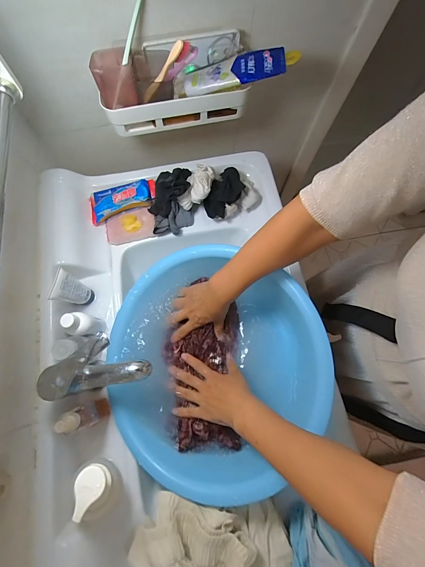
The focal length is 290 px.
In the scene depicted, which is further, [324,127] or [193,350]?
[324,127]

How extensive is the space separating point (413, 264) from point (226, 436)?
397mm

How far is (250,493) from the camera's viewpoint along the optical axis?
439mm

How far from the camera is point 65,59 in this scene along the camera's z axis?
0.43 meters

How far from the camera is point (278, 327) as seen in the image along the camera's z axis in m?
0.57

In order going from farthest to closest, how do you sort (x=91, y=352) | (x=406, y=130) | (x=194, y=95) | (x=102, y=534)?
(x=102, y=534)
(x=194, y=95)
(x=91, y=352)
(x=406, y=130)

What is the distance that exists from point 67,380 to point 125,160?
525mm

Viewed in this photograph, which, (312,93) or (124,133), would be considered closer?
(124,133)

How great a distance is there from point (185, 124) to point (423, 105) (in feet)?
1.24

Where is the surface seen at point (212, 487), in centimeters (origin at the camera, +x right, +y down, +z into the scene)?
(-0.2, 28.6, 45.5)

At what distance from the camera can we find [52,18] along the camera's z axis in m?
0.36

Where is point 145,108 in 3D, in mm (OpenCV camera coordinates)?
(-109, -285, 427)

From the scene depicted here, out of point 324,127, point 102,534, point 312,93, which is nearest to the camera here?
point 102,534

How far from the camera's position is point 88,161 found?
651 millimetres

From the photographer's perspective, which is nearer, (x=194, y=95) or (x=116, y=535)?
(x=194, y=95)

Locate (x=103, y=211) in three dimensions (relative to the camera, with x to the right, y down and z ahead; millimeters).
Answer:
(-228, -152, 573)

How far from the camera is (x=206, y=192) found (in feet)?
1.80

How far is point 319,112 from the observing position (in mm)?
663

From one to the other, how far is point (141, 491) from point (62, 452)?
14.2 centimetres

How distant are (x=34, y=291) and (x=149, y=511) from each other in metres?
0.42

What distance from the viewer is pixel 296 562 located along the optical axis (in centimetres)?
46.4

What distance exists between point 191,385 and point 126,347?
13.7cm

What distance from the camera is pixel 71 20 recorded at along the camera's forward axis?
372 millimetres
